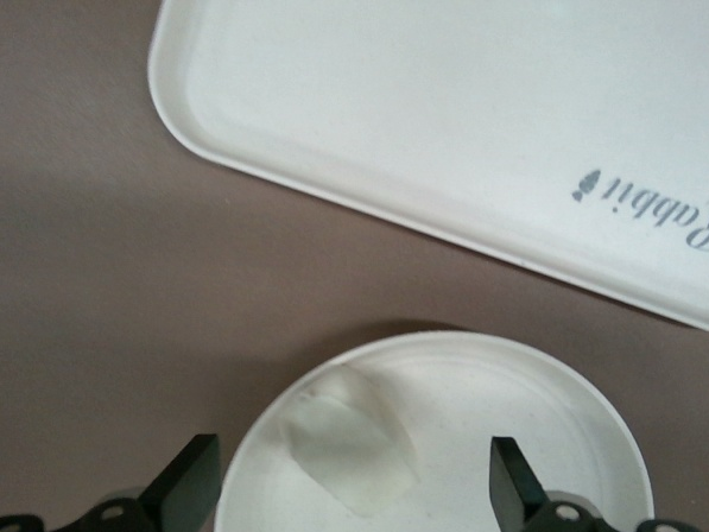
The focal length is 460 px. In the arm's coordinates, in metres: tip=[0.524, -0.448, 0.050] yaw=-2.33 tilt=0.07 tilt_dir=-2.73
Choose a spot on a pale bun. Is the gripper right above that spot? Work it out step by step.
Pale bun: pixel (356, 449)
Spot straight below the gripper: (355, 425)
Gap right in the picture ≈ 0.001 m
Gap up in the picture ≈ -0.011 m
Picture right, in the arm's axes = (cos(yaw), sin(yaw)) = (cos(-2.33), sin(-2.33)) = (-0.688, -0.725)
Picture up, in the arm's axes = (-sin(yaw), cos(yaw)) = (0.725, -0.688)
Move = gap right * picture right + gap up * picture up = 0.001 * (-0.688, -0.725) + (-0.011) * (0.725, -0.688) = (-0.009, 0.007) m
Target = tip + move = (0.524, -0.448) + (-0.009, 0.007) = (0.515, -0.441) m
Distance to move = sqrt((-0.009)^2 + 0.007^2) = 0.011 m
Lined up (within 0.02 m)? 0.011 < 0.02, so yes
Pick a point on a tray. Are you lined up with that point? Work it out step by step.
Tray: pixel (475, 131)
Spot straight below the gripper: (355, 425)
Gap right in the picture ≈ 0.056 m
Gap up in the picture ≈ 0.127 m
Picture right, in the arm's axes = (cos(yaw), sin(yaw)) = (cos(-2.33), sin(-2.33)) = (-0.688, -0.725)
Picture up, in the arm's axes = (-sin(yaw), cos(yaw)) = (0.725, -0.688)
Move = gap right * picture right + gap up * picture up = 0.056 * (-0.688, -0.725) + 0.127 * (0.725, -0.688) = (0.054, -0.128) m
Target = tip + move = (0.524, -0.448) + (0.054, -0.128) = (0.578, -0.576) m
Distance to move = sqrt(0.054^2 + (-0.128)^2) = 0.139 m
Lined up (within 0.02 m)? 0.139 >= 0.02, so no
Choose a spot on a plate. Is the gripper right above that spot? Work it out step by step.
Plate: pixel (545, 428)
Spot straight below the gripper: (355, 425)
Gap right in the picture ≈ 0.092 m
Gap up in the picture ≈ -0.012 m
Picture right, in the arm's axes = (cos(yaw), sin(yaw)) = (cos(-2.33), sin(-2.33)) = (-0.688, -0.725)
Picture up, in the arm's axes = (-sin(yaw), cos(yaw)) = (0.725, -0.688)
Move = gap right * picture right + gap up * picture up = 0.092 * (-0.688, -0.725) + (-0.012) * (0.725, -0.688) = (-0.072, -0.058) m
Target = tip + move = (0.524, -0.448) + (-0.072, -0.058) = (0.452, -0.506) m
Distance to move = sqrt((-0.072)^2 + (-0.058)^2) = 0.092 m
Lined up (within 0.02 m)? 0.092 >= 0.02, so no
